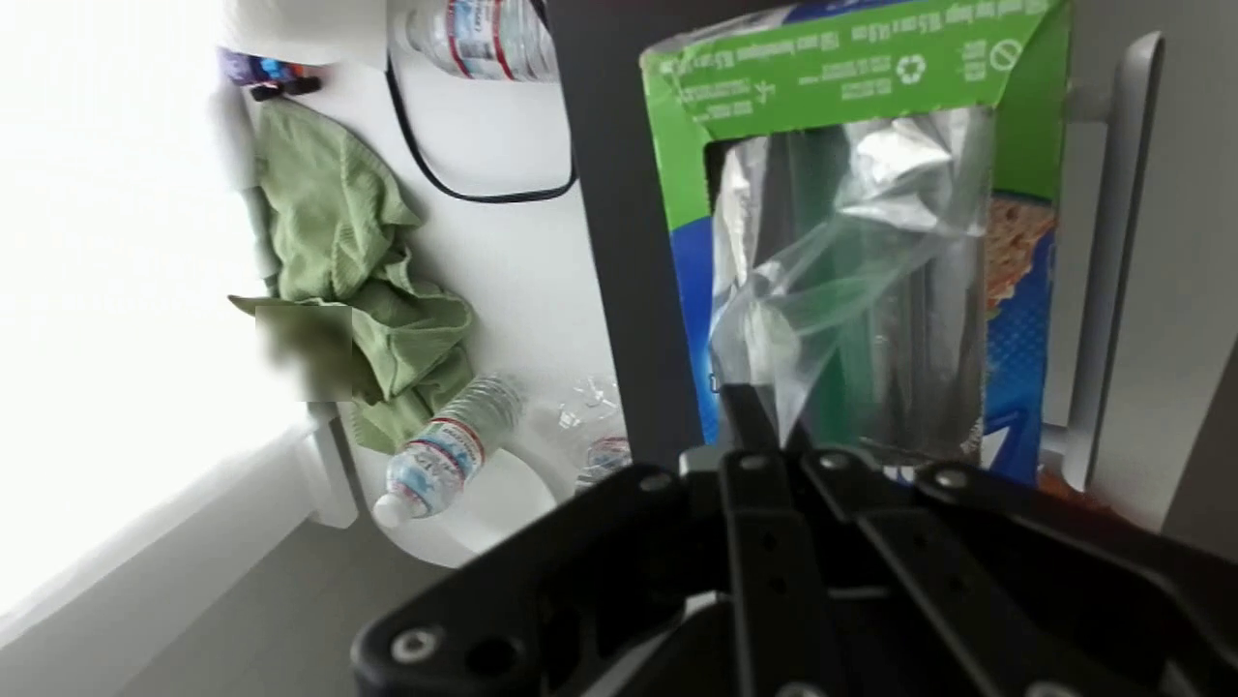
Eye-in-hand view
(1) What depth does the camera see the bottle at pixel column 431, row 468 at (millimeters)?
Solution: 581 mm.
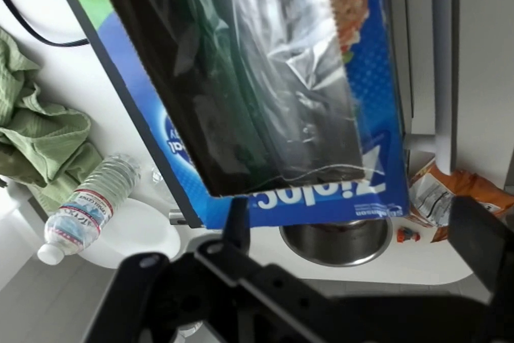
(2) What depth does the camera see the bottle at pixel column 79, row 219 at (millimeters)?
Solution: 485 mm.
